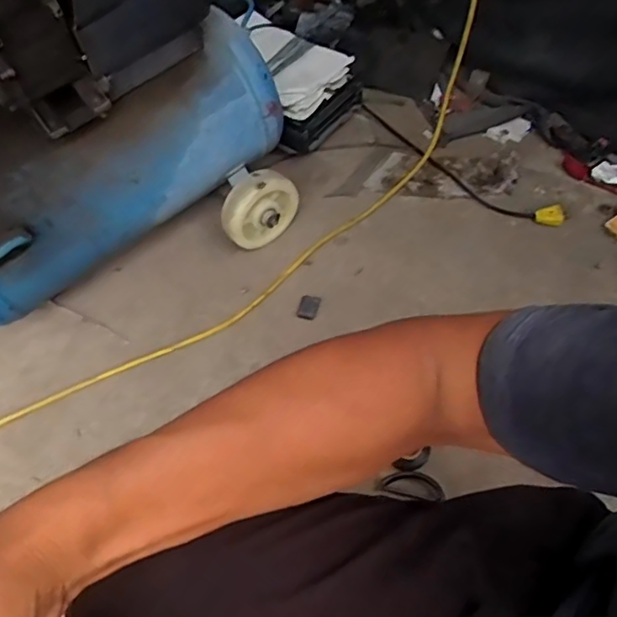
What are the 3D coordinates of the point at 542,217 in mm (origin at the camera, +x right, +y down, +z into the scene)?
(352, -137, 879)

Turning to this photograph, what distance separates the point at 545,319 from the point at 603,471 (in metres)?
0.080

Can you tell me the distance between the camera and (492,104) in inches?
36.45

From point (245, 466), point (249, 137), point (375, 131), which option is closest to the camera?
point (245, 466)

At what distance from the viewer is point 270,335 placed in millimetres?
900

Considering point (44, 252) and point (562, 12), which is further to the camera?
point (44, 252)

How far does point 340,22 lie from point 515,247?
49.5 cm

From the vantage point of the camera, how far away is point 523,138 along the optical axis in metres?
0.887

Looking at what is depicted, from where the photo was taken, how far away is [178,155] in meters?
0.816

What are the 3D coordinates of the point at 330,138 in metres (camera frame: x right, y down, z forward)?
(0.038, -0.290, 0.997)

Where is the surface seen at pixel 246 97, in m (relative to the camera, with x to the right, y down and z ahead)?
(-0.086, -0.294, 0.814)

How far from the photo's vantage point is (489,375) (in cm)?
31.8

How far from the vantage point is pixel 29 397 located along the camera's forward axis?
0.875m

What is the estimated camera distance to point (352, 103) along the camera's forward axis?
97.9 cm

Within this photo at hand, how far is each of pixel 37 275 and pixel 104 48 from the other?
12.13 inches

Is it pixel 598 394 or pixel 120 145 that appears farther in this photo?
pixel 120 145

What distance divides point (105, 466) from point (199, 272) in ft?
2.248

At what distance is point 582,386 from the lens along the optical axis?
27.5 cm

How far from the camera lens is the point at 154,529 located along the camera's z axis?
271 millimetres

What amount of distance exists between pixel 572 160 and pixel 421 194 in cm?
22.6

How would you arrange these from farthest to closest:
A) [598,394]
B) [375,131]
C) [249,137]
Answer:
[375,131] > [249,137] > [598,394]

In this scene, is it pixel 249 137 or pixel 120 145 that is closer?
pixel 120 145

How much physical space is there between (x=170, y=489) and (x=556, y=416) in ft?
0.620
